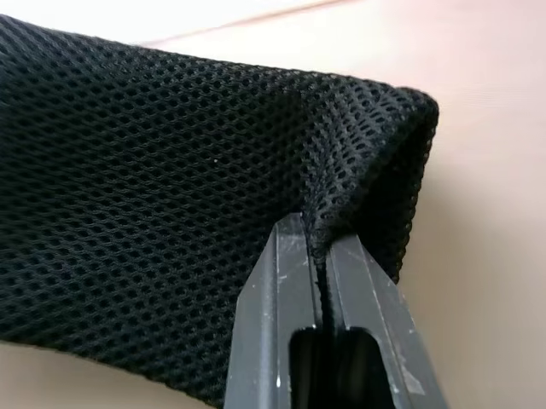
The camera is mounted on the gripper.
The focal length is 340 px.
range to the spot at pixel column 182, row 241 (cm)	9.0
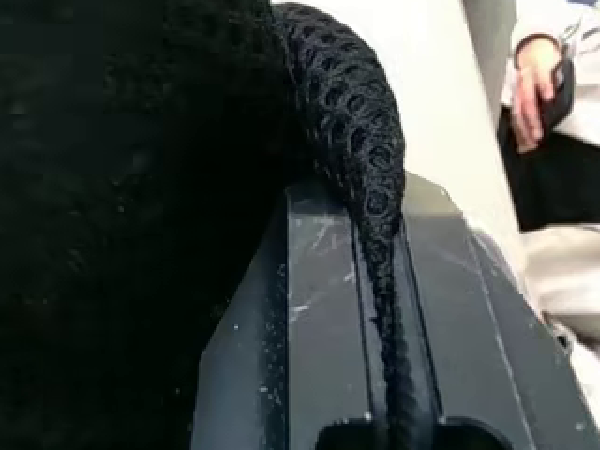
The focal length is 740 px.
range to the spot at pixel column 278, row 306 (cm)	6.6
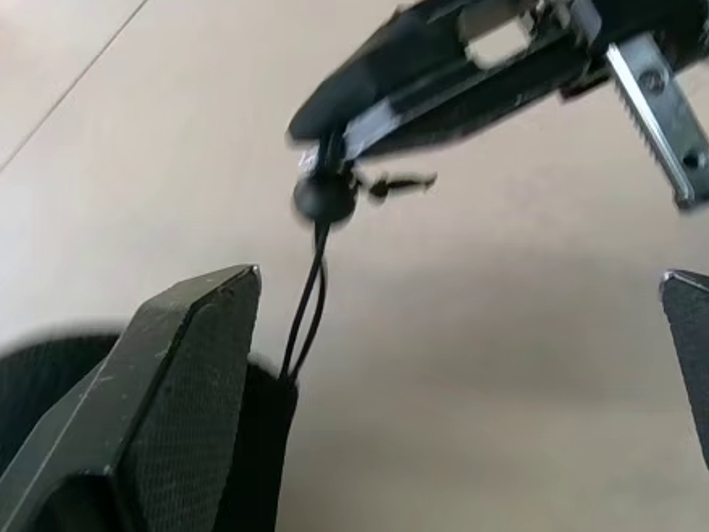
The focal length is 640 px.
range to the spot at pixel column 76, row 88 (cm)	33.5
